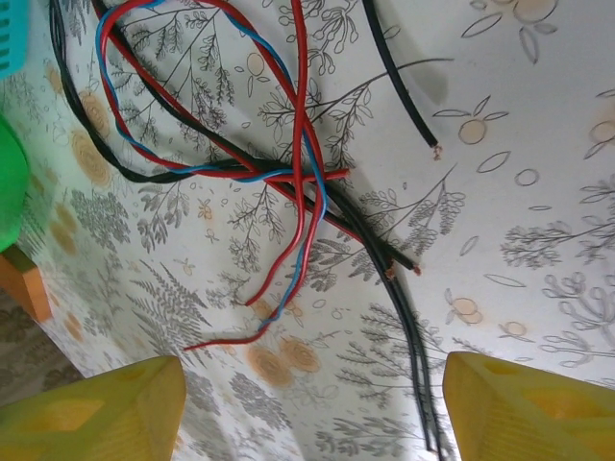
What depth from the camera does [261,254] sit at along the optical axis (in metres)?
0.212

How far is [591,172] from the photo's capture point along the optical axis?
110 mm

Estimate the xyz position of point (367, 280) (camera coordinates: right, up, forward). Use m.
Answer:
(0.027, -0.024, 0.179)

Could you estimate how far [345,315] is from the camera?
0.653 ft

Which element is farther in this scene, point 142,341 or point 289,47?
point 142,341

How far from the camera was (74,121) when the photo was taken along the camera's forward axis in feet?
0.821

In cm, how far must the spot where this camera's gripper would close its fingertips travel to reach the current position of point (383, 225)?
8.1

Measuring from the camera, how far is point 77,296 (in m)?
0.429

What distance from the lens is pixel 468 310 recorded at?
0.514 ft

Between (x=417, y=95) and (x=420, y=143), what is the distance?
1.7cm

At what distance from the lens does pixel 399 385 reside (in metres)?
0.203

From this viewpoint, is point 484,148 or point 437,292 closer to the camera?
point 484,148

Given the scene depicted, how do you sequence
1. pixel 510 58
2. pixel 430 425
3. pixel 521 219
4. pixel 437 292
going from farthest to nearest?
pixel 430 425, pixel 437 292, pixel 521 219, pixel 510 58

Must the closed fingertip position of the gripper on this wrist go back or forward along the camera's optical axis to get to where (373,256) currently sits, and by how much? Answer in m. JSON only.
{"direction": "forward", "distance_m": 0.067}

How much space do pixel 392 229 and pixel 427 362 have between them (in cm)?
7.4

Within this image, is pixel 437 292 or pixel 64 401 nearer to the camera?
pixel 64 401

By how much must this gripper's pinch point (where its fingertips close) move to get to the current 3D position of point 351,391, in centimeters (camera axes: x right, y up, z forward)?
(2.4, -6.3, 13.6)

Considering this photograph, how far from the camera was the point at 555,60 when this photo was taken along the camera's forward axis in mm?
102

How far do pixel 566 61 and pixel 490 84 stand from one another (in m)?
0.019

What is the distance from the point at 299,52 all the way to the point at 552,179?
0.093 meters

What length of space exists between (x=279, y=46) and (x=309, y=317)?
14.1 centimetres

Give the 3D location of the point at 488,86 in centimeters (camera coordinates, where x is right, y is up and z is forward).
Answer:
(5.5, 4.4, 11.4)

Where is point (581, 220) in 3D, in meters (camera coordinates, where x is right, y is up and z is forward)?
(0.086, 0.003, 0.118)

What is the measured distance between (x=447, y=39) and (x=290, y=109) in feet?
0.218

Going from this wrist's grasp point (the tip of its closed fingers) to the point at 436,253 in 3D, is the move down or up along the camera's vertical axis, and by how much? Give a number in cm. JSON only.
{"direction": "up", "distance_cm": 2.6}

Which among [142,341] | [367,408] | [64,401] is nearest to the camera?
[64,401]

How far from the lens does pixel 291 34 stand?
14.0cm
